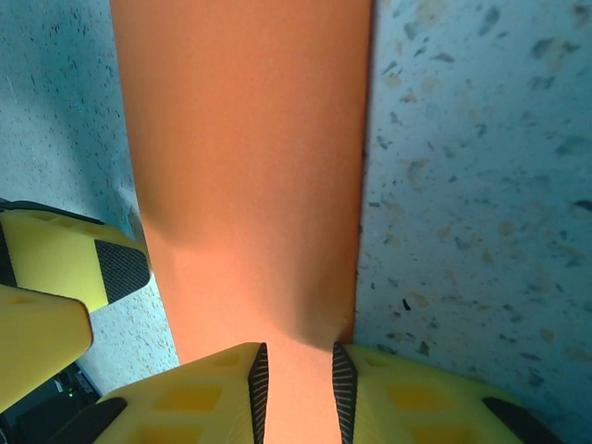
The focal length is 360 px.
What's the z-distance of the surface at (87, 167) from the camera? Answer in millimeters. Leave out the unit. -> 184
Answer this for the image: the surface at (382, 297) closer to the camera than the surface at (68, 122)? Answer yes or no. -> yes
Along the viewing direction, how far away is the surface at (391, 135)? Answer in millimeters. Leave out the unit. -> 65
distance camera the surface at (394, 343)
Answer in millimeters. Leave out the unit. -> 80
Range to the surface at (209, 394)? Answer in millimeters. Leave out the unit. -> 69
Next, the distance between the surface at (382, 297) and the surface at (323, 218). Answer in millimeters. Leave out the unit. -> 21
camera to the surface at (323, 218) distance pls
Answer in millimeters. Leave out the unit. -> 82
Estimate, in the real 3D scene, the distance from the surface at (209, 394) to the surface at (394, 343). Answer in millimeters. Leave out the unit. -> 40
